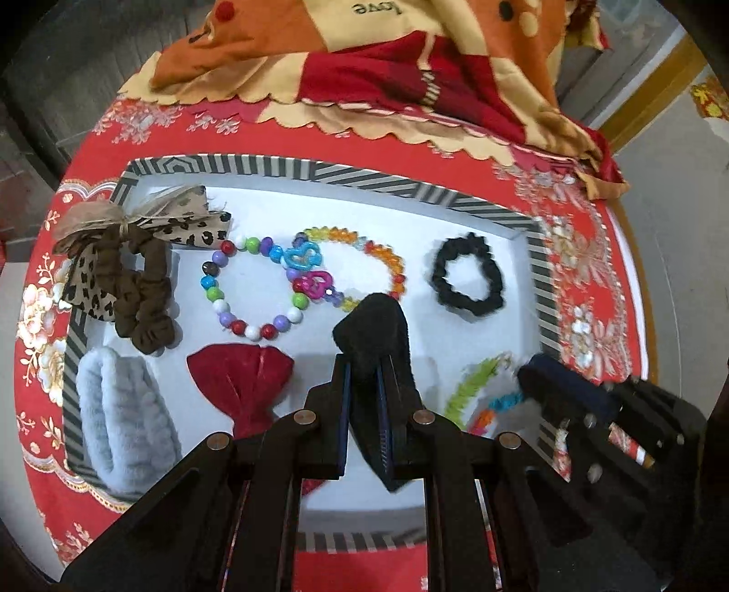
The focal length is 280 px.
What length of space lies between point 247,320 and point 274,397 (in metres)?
0.052

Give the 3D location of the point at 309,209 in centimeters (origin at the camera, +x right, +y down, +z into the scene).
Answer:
(-3.6, -6.3, 19.0)

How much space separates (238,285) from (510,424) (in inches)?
8.59

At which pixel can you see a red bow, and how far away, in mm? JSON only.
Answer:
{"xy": [242, 378], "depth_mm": 138}

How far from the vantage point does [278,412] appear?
15.1 centimetres

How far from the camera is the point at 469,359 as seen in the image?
185 millimetres

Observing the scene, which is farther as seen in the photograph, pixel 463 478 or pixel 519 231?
pixel 519 231

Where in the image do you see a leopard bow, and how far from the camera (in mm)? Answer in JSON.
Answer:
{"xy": [182, 223], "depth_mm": 153}

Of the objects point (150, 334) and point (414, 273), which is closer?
point (150, 334)

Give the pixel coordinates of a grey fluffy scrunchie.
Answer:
(123, 419)

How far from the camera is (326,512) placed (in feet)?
0.454

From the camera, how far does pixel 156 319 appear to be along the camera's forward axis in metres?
0.137

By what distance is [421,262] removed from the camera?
0.645ft

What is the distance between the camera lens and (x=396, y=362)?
0.399 feet

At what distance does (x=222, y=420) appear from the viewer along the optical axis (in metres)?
0.143

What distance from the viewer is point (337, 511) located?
14.0cm

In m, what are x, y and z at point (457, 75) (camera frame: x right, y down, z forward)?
(0.121, -0.279, 0.254)

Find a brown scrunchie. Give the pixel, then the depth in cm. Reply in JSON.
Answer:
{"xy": [146, 296], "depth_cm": 13.3}

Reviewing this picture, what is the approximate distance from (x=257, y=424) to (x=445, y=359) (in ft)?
0.410

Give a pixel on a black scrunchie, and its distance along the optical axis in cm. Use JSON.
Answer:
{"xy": [469, 278], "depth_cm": 20.3}

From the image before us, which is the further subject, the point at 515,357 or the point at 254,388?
the point at 515,357

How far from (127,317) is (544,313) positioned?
288 mm
